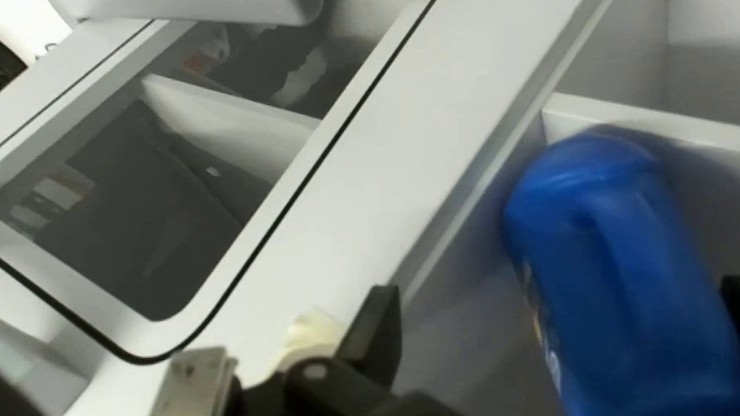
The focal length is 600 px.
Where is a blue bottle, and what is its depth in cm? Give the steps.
Position in the image: (630, 269)
Opposite edges: (541, 339), (713, 275)
Apparent span = √((713 − 541)² + (339 − 275)²) = 184 px
True span ≈ 4.7 cm
Distance = focal length × true span / apparent span = 600 × 4.7 / 184 = 15.3 cm
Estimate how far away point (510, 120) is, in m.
0.196
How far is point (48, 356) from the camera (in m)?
0.167
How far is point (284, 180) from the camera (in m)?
0.199
